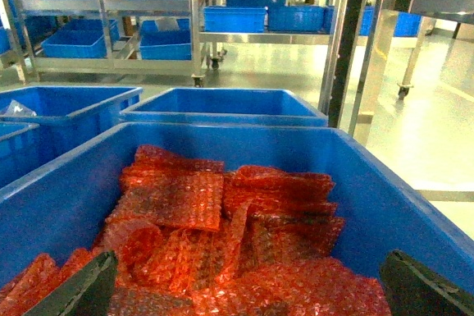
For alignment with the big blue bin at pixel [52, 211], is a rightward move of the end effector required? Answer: No
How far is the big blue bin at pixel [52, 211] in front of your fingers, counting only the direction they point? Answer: 7.4 in
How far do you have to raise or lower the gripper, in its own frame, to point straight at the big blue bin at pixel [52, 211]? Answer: Down by 4.5 in
